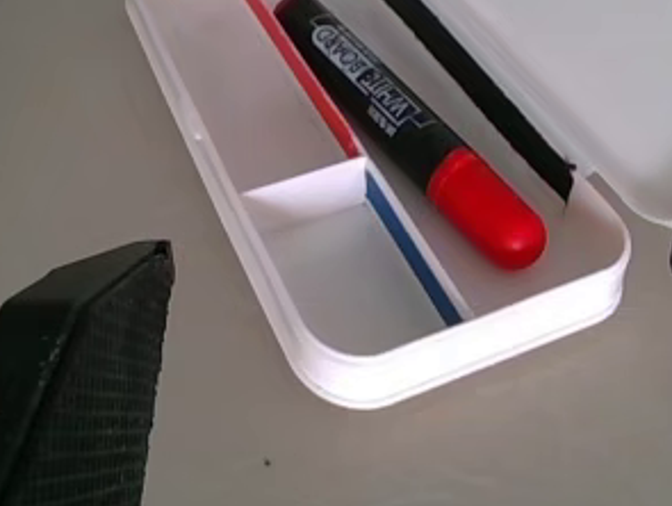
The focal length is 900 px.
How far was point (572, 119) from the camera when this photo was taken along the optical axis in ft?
0.800

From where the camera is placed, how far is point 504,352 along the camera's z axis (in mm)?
213

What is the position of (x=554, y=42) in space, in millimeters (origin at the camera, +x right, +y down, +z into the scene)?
(63, -60, 253)

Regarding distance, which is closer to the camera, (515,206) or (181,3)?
(515,206)

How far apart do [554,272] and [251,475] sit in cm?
9.0

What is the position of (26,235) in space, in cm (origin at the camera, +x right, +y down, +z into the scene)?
(-8.6, -0.5, 25.1)

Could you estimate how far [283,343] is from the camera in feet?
0.705

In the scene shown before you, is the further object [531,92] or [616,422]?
[531,92]

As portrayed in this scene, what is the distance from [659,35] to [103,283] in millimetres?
186

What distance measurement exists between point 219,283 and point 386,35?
0.112 metres

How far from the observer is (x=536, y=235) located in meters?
0.225

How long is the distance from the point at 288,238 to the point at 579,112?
8.7cm

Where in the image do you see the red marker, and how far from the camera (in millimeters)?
(411, 128), 245 millimeters

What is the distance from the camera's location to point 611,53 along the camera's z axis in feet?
0.778

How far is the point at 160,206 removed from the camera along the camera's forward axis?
0.841 ft

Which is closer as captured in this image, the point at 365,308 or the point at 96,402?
the point at 96,402

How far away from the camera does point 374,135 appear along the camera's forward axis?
25.3 centimetres

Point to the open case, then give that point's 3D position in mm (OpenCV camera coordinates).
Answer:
(392, 311), at (14, 14, 226)

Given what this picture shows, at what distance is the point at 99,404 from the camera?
0.253ft
